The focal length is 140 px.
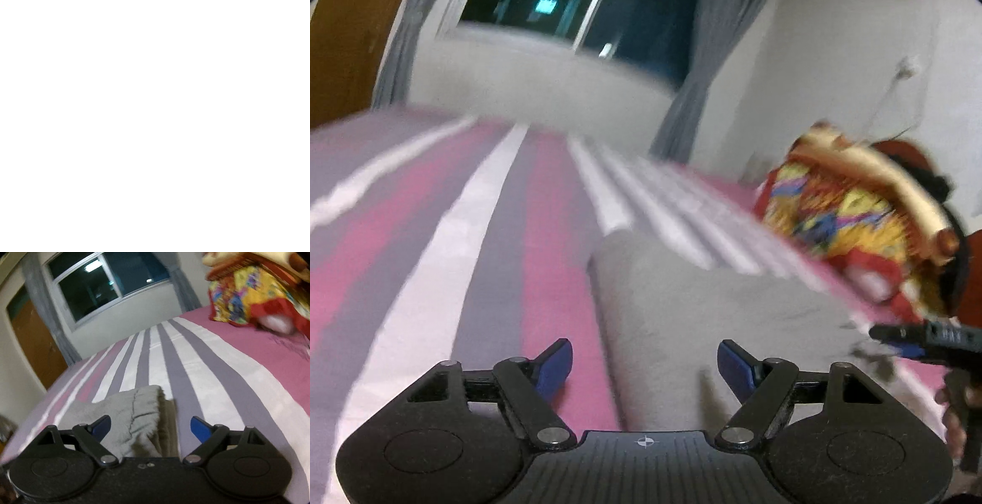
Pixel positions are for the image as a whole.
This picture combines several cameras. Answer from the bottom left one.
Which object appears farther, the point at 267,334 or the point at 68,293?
the point at 68,293

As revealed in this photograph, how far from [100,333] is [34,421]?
168.9 centimetres

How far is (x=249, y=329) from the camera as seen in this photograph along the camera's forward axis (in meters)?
0.436

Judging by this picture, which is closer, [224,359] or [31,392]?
[224,359]

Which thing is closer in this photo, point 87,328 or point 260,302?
point 260,302

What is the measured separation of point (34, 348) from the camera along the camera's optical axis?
6.301 feet

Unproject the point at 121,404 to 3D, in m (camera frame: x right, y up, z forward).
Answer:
(-0.055, -0.035, 0.250)

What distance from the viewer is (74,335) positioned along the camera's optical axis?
1.954 m

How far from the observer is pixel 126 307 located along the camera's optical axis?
1.830m

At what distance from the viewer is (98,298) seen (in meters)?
1.762

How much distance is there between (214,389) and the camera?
0.278 metres

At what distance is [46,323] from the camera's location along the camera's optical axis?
1.615 metres

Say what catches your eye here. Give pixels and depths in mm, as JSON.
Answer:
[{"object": "wooden door", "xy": [36, 345], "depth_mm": 1899}, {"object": "pants", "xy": [133, 413], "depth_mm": 236}]

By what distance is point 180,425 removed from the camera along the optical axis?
24.7cm

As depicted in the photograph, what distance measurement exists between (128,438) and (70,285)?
2472mm

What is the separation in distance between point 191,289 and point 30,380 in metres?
3.189

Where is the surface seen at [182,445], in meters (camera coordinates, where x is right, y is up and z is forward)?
(0.046, -0.096, 0.212)

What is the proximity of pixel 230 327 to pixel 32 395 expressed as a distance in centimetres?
305.4
